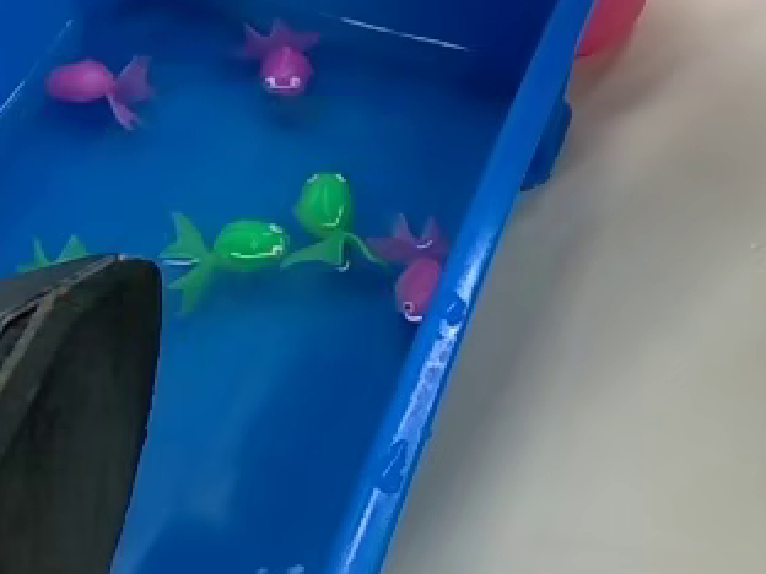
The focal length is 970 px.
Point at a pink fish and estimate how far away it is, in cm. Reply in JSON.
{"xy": [84, 79], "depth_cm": 33.7}
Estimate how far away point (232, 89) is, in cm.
35.2
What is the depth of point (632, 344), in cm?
31.4
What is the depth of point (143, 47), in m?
0.361
